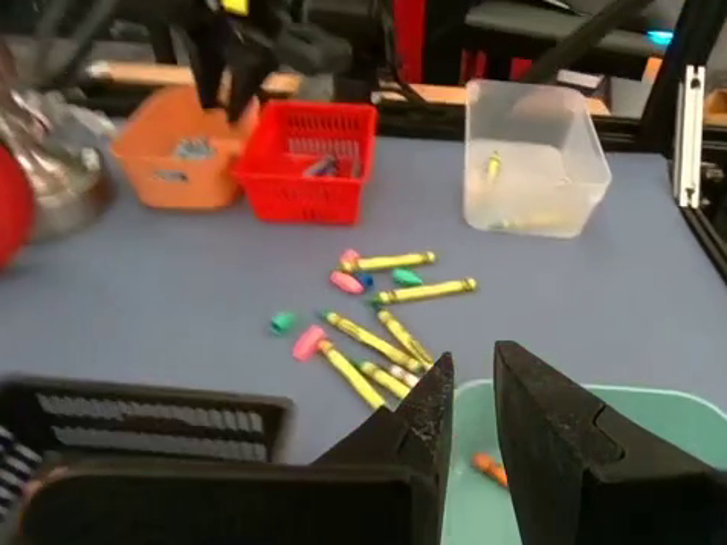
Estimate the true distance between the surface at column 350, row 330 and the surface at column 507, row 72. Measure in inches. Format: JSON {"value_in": 26.7}
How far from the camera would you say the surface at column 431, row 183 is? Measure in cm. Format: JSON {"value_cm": 51.2}
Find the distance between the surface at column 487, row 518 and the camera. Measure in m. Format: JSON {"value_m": 0.258}
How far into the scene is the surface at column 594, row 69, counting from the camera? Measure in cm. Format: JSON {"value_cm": 75.0}
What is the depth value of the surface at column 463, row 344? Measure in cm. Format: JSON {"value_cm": 35.1}
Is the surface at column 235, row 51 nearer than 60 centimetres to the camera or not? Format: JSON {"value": true}
